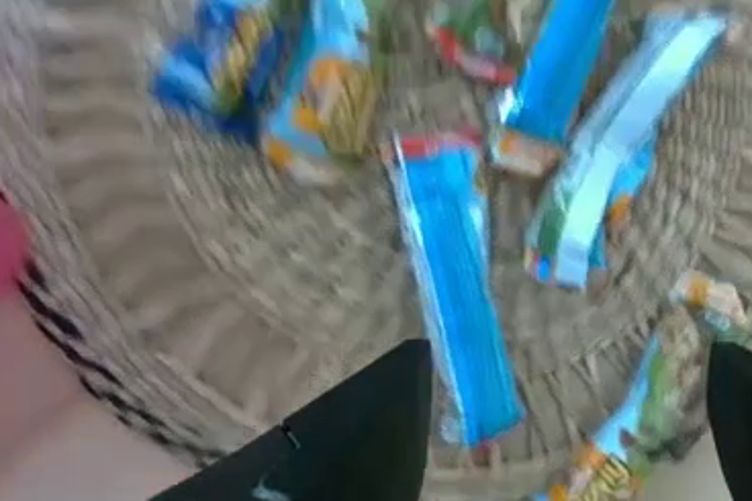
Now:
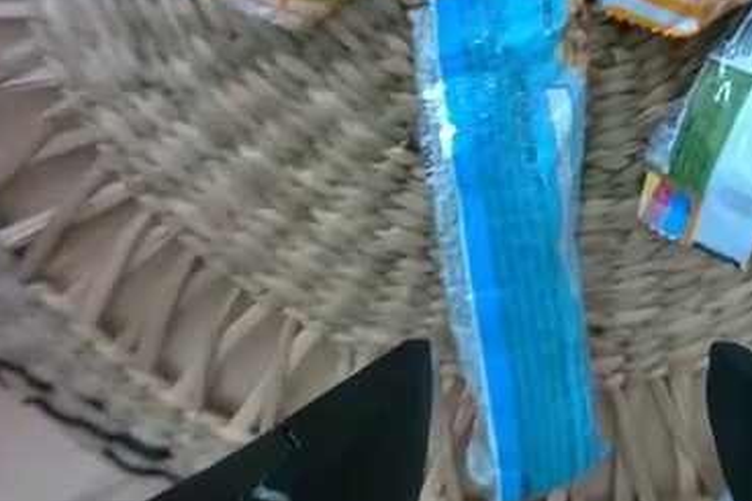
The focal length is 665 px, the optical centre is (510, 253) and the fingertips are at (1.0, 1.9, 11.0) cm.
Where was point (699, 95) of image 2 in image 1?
[547, 204]
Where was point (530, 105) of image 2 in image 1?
[461, 215]
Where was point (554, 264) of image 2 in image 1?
[483, 299]
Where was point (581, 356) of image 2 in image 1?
[504, 356]
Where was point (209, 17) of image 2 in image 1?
[273, 182]
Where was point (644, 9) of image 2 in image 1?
[514, 164]
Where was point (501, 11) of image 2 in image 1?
[442, 167]
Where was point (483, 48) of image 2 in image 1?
[434, 187]
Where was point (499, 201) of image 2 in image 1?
[451, 267]
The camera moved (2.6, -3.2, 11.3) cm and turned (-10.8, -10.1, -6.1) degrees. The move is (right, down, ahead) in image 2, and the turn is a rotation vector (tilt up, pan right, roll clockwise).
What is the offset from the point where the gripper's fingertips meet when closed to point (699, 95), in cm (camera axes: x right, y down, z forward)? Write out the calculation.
In image 1: (547, 204)
Lens distortion: small, but there's too little parallax to triangulate reliably
Depth ~ 13.8 cm
Right of the camera = (x - centre x) * depth / focal length = (699 - 510) * 13.8 / 665 = 3.9 cm
Down from the camera = (y - centre y) * depth / focal length = (95 - 253) * 13.8 / 665 = -3.3 cm
Offset = (right, down, depth) - fingertips = (3.9, -3.3, 13.8) - (1.0, 1.9, 11.0) = (2.9, -5.2, 2.8) cm
Between the fingers? no
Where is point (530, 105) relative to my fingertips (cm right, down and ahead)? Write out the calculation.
In image 1: (461, 215)
Lens distortion: small
With the camera's turn undone = (461, 215) rotated by (10.8, 10.1, 6.1) degrees = (590, 87)
Shift in x = 590 - 530 = 60 px
Pixels from centre = 590 - 510 = 80 px
Depth = (focal length * move right - pixels from centre * move ahead) / shift = (665 * 2.6 - 80 * 11.3) / 60 = (1729 - 904) / 60 = 825 / 60 = 13.8 cm
Right of the camera = (x - centre x) * depth / focal length = (530 - 510) * 13.8 / 665 = 0.4 cm
Down from the camera = (y - centre y) * depth / focal length = (105 - 253) * 13.8 / 665 = -3.1 cm
Offset = (right, down, depth) - fingertips = (0.4, -3.1, 13.8) - (1.0, 1.9, 11.0) = (-0.6, -5.0, 2.8) cm
Between the fingers? no
